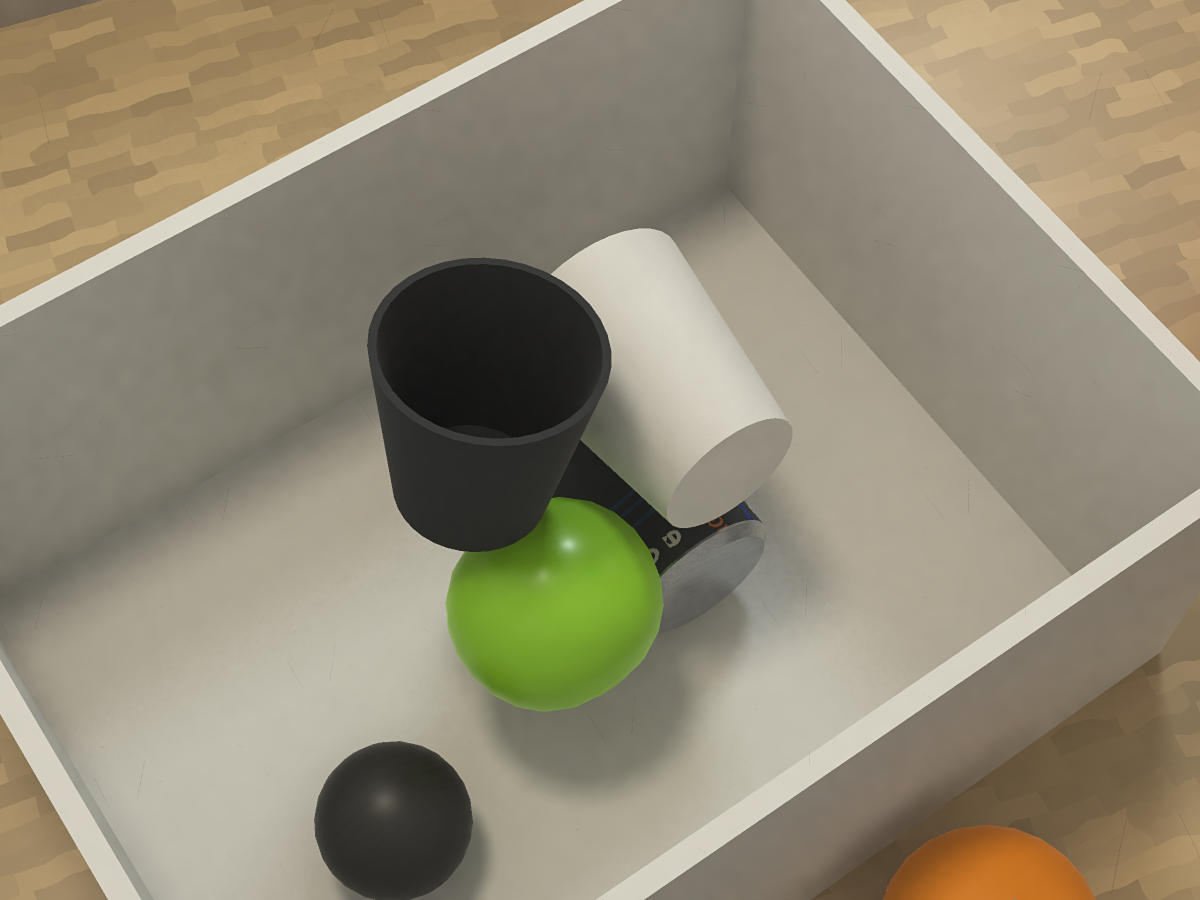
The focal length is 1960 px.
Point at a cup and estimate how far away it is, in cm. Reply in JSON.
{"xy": [674, 383], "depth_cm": 70.3}
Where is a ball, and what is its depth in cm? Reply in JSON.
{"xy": [393, 821], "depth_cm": 71.0}
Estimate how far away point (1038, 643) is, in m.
0.648
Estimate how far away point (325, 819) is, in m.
0.721
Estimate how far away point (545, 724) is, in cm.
78.9
